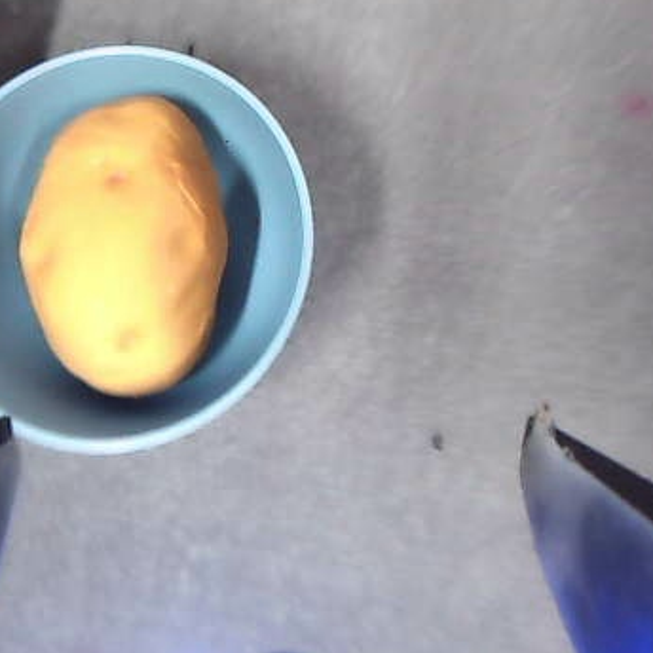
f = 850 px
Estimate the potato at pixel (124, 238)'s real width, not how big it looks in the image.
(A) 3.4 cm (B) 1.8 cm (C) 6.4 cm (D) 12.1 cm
C

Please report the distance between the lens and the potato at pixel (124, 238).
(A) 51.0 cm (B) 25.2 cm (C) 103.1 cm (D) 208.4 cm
B

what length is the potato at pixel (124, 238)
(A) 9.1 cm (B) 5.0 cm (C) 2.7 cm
A

